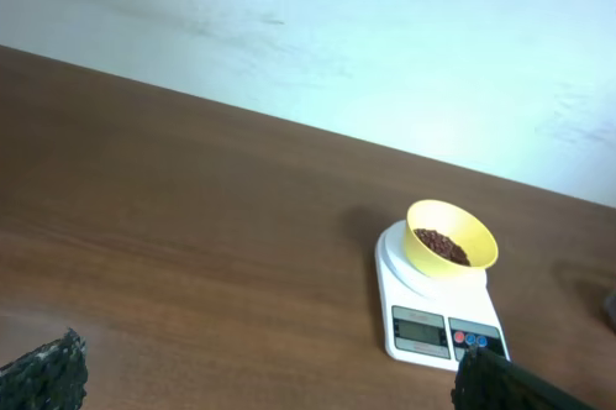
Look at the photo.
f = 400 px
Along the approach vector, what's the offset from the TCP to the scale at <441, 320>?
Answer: Roughly 0.309 metres.
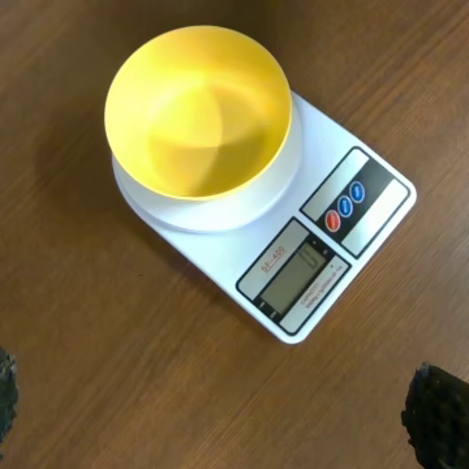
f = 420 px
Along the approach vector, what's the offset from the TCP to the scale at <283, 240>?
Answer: Roughly 0.205 metres.
